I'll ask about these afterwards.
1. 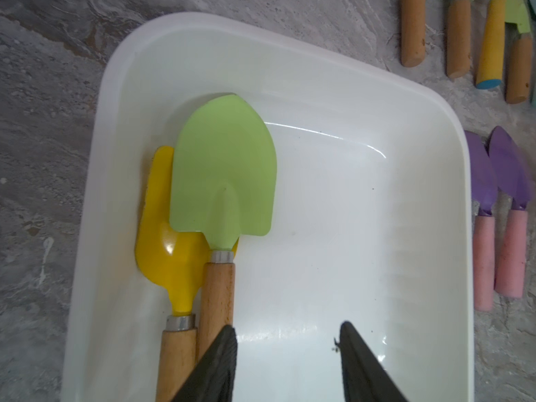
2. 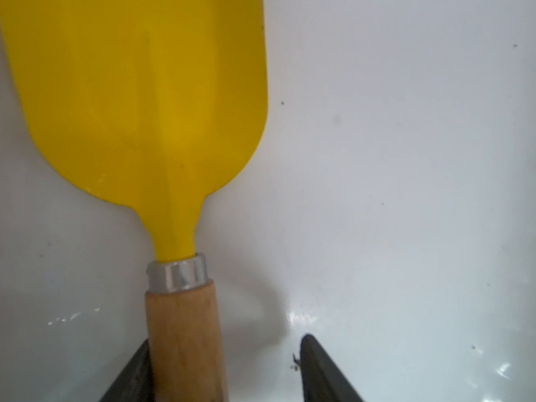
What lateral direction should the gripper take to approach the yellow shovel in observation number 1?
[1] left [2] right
[1]
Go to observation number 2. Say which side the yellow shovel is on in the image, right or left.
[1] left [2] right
[1]
